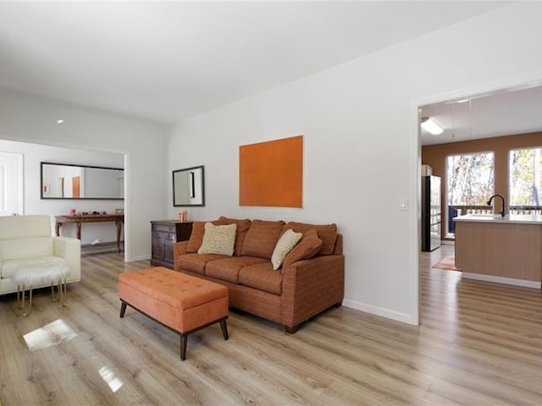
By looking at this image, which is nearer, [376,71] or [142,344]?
[142,344]

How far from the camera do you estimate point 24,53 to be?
3.06 metres

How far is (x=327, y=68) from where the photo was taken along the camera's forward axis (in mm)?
3295

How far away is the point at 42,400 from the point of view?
68.4 inches

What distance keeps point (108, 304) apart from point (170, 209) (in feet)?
9.33

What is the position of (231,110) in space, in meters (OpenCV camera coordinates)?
(-0.61, -1.44, 4.56)

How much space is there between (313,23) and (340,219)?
1.92 m

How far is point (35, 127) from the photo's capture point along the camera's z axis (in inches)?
177

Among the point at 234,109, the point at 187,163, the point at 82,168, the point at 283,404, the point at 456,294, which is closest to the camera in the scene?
the point at 283,404

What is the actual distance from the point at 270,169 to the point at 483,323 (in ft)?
9.31

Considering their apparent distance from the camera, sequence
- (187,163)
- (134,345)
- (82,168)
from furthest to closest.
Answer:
(82,168) > (187,163) > (134,345)

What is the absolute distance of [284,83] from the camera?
375 centimetres

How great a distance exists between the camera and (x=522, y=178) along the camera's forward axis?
21.1 ft

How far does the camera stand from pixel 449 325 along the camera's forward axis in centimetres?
264

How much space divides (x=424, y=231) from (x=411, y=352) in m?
4.78

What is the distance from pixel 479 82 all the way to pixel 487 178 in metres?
5.79

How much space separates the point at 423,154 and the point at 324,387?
7622 millimetres

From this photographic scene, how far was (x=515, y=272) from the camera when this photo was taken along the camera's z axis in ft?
12.8

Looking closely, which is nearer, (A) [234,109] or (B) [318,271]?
(B) [318,271]

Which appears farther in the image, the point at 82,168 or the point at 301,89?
the point at 82,168

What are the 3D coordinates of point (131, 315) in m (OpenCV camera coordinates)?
(-1.40, 1.13, 2.98)

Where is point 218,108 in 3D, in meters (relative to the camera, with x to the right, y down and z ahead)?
(-0.86, -1.55, 4.81)

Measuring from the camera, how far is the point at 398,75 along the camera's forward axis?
9.15ft
